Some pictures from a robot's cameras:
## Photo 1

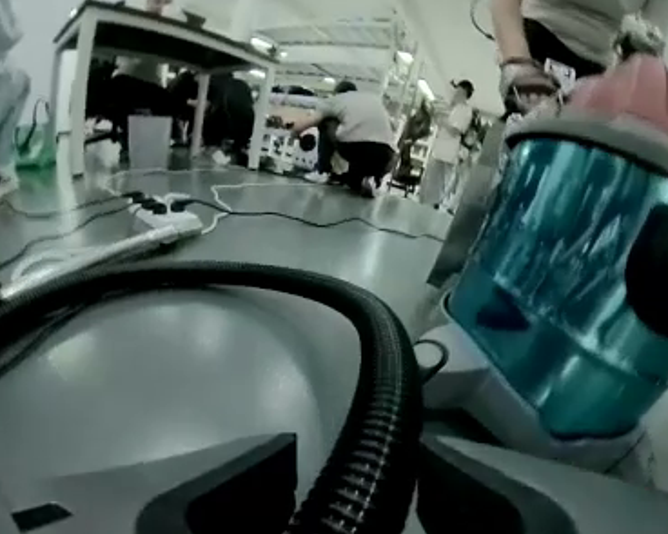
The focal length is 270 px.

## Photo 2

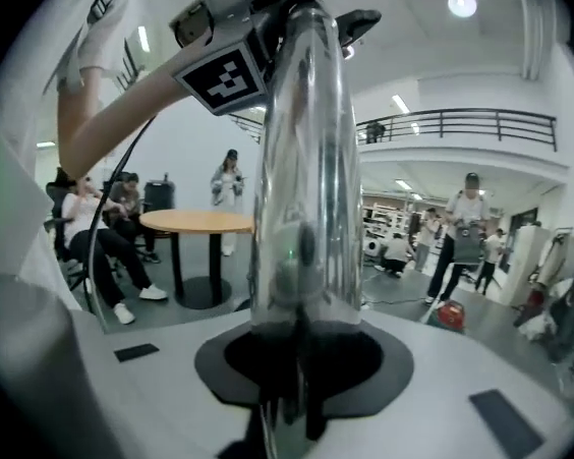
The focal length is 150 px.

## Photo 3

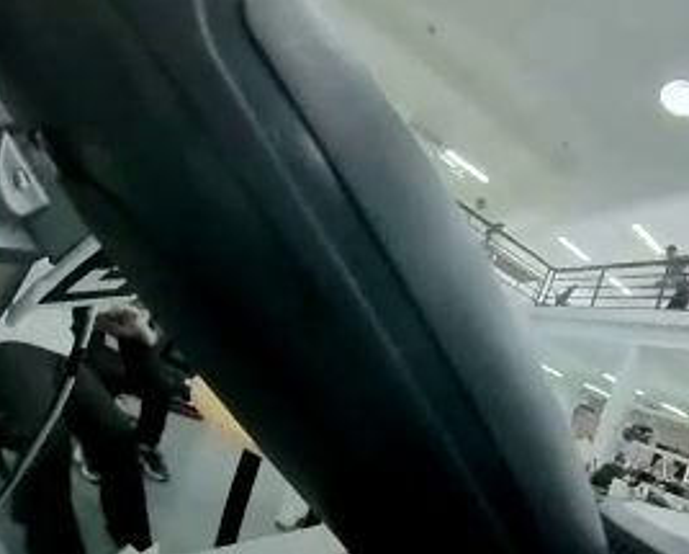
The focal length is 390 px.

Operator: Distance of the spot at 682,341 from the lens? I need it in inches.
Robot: 123.3in
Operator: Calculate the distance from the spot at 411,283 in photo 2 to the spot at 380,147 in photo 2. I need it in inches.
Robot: 124.2in
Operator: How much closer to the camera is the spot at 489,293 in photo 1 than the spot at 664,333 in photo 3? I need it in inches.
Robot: 123.8in
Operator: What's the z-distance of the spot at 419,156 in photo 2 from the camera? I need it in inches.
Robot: 94.0in
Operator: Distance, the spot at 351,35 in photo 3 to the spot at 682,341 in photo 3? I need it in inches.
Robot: 280.1in
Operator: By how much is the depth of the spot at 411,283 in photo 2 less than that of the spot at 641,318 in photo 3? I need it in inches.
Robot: 68.9in
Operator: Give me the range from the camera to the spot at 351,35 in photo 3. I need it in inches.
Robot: 260.4in
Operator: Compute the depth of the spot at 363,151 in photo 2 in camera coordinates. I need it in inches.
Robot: 139.2in
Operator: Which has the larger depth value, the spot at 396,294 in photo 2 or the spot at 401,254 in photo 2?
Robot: the spot at 401,254 in photo 2
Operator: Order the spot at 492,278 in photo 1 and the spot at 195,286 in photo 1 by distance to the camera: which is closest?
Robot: the spot at 492,278 in photo 1
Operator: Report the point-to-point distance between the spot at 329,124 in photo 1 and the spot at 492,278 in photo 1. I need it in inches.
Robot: 69.8in
